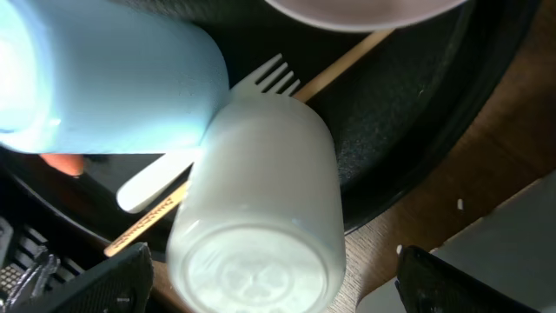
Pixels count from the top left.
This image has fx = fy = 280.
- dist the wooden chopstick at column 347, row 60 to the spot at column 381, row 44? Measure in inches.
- 0.7 inches
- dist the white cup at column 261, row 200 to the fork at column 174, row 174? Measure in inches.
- 4.8 inches
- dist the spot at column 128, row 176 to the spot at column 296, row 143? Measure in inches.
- 6.0 inches
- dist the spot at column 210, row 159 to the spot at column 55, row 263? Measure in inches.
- 8.7 inches
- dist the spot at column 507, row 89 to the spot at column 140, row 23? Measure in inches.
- 6.7 inches
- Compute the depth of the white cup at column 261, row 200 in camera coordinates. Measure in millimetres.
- 84 millimetres
